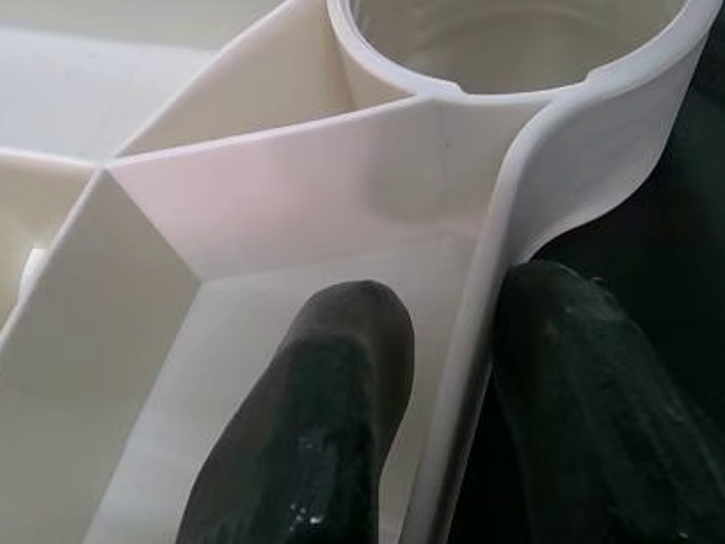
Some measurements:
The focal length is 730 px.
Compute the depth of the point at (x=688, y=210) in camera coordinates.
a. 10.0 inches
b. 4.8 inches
b. 4.8 inches
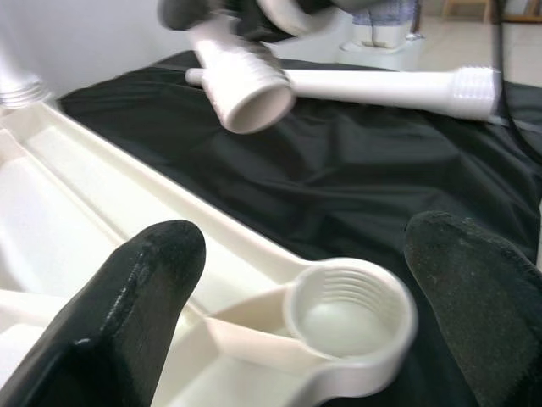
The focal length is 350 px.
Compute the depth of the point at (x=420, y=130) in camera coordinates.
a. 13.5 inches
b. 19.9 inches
a. 13.5 inches
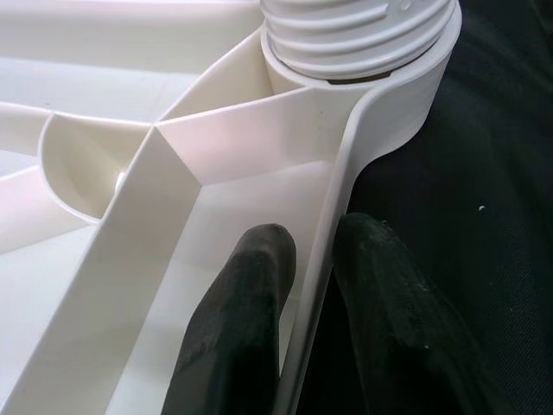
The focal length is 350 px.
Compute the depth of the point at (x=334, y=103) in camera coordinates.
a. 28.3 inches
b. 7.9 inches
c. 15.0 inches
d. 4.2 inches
d. 4.2 inches
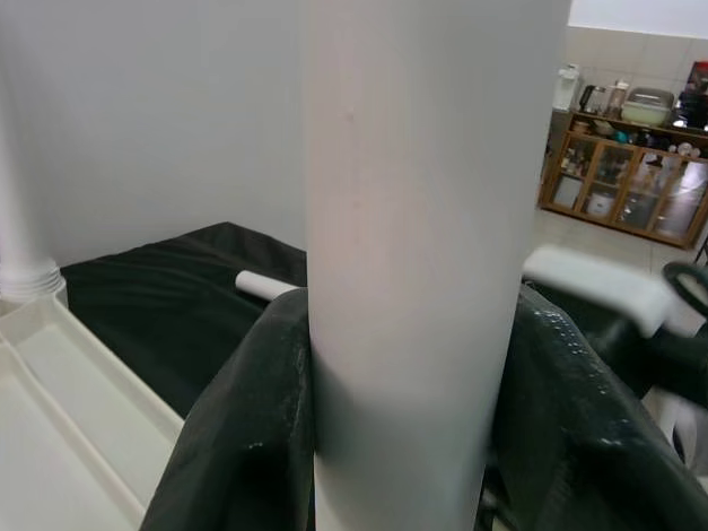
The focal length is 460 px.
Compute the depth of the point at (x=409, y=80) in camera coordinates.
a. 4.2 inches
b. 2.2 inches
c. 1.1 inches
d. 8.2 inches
b. 2.2 inches
